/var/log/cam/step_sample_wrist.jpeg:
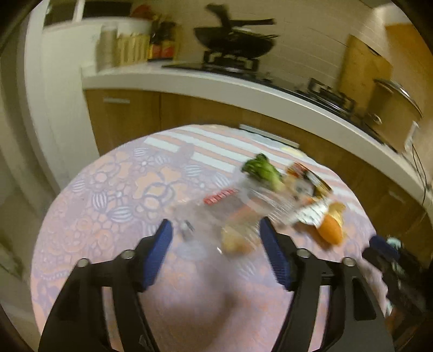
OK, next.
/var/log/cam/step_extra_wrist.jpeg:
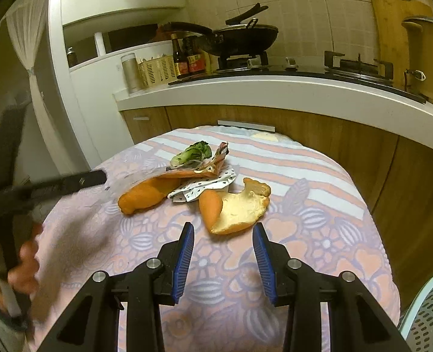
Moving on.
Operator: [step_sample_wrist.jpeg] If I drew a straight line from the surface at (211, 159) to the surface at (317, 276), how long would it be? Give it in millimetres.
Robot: 236
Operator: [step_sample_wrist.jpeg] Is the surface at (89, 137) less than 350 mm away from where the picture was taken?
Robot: no
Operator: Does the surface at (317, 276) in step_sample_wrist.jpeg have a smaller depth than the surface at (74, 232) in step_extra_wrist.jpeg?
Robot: yes
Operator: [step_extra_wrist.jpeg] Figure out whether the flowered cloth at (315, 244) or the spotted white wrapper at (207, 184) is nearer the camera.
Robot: flowered cloth
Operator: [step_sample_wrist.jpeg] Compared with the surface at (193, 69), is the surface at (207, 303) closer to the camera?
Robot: yes
